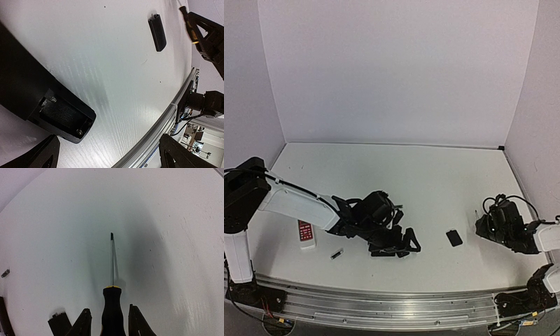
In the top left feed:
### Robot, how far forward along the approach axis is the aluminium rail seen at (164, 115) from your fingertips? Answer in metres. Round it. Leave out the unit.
0.15

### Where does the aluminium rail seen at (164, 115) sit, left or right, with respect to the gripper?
right

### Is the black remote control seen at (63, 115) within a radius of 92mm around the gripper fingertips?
yes

